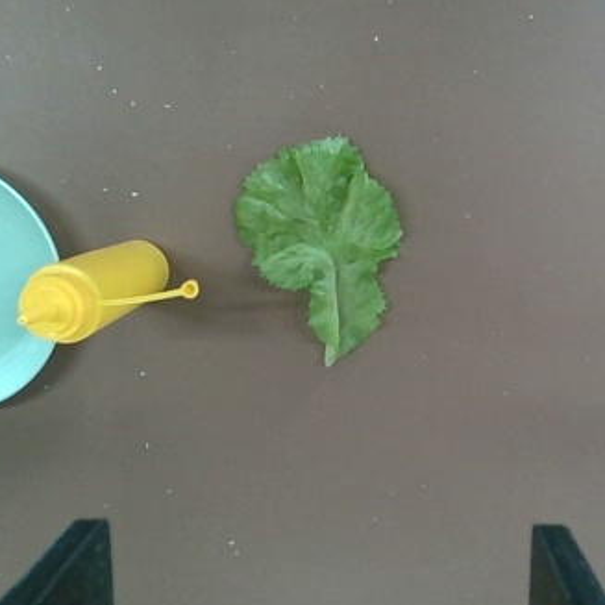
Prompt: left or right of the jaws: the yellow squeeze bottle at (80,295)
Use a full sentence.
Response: To grasp the yellow squeeze bottle at (80,295), the jaws have to slide left.

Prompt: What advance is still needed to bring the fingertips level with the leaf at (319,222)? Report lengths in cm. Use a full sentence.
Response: To be level with the leaf at (319,222), the gripper must still advance 38 centimetres.

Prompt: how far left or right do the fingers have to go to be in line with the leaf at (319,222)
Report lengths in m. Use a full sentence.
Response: To be in line with the leaf at (319,222), the fingertips should slide 0.03 metres left.

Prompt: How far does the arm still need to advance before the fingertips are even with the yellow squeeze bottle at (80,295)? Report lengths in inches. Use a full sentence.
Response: The fingertips would draw level with the yellow squeeze bottle at (80,295) after a forward move of 10 inches.

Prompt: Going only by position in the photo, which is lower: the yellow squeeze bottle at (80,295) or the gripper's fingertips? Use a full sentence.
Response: In the photo, the gripper's fingertips appear lower than the yellow squeeze bottle at (80,295).

